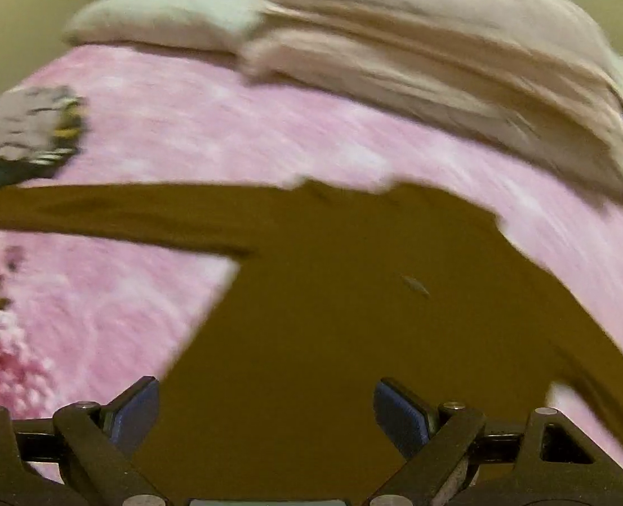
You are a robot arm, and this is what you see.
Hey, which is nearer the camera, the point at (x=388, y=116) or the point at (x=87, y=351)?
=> the point at (x=87, y=351)
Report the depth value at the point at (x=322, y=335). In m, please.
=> 0.438 meters
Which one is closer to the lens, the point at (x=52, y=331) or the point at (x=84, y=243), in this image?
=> the point at (x=52, y=331)
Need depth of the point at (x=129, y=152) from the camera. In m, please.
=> 0.634 meters
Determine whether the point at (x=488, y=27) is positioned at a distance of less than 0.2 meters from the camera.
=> no
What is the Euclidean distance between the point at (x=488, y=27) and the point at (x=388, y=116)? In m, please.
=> 0.245 meters
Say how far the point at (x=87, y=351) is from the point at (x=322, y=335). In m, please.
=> 0.260 meters
